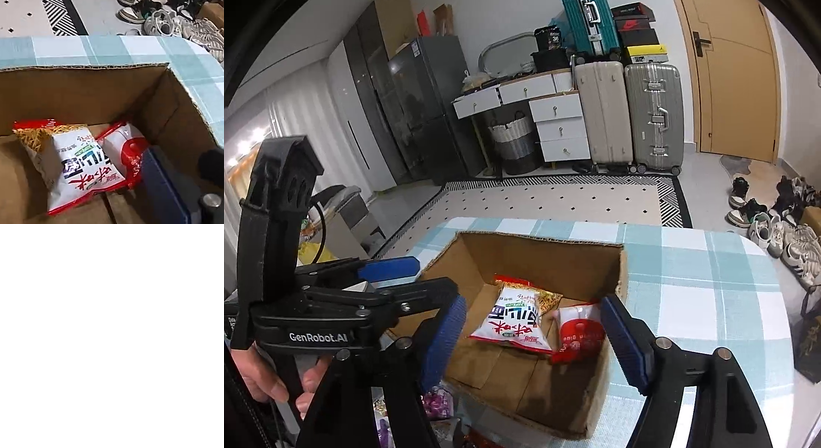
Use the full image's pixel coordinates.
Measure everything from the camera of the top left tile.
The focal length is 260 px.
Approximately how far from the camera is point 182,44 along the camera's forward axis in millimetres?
471

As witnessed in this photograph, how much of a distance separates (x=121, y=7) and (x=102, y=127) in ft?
3.943

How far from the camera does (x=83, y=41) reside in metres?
0.389

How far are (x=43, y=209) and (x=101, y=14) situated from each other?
3.811 feet

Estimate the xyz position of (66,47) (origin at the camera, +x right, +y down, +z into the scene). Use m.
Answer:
(-0.067, -0.095, 0.370)

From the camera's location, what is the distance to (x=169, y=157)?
0.264 metres

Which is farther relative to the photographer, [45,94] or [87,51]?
[87,51]

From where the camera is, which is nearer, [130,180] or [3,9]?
[130,180]

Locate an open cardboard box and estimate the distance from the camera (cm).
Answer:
[57,79], 20.8 cm

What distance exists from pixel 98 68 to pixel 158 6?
1.218 meters

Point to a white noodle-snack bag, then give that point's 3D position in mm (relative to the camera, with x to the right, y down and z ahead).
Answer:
[80,167], at (-25, 45, 208)

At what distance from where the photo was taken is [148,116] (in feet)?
0.948

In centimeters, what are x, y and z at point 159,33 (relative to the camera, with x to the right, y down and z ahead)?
(21.3, -33.4, 107.5)

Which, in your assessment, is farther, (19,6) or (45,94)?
(19,6)

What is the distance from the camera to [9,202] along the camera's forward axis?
217mm

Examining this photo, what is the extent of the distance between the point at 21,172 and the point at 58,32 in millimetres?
917

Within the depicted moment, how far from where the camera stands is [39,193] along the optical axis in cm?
23.3

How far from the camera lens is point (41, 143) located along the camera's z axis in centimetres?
22.3

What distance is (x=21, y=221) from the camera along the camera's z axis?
21.1 cm
